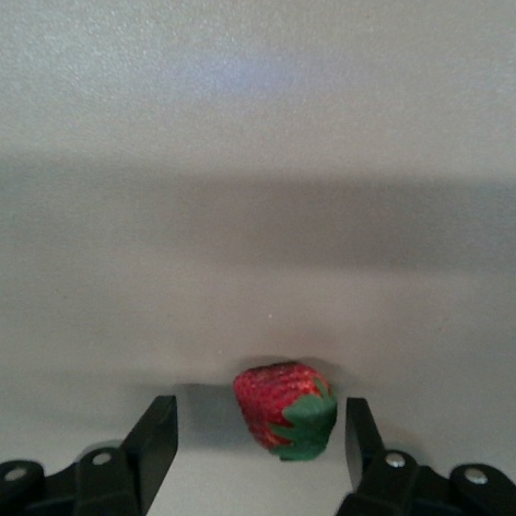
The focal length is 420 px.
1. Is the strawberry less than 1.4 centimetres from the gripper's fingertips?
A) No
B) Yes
A) No
